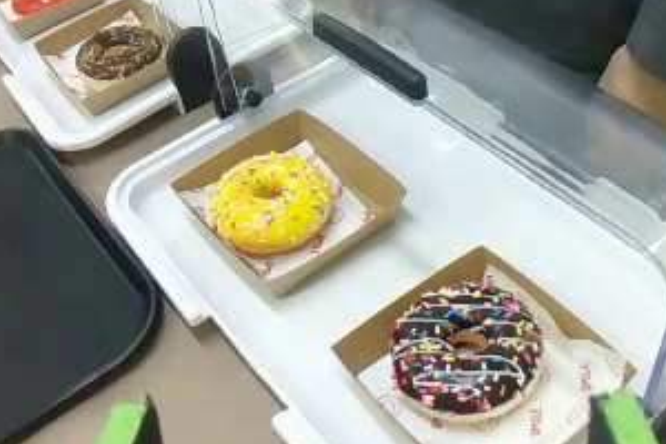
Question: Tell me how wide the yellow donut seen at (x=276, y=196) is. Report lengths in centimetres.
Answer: 8.5 centimetres

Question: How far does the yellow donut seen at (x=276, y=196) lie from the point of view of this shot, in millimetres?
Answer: 600 millimetres

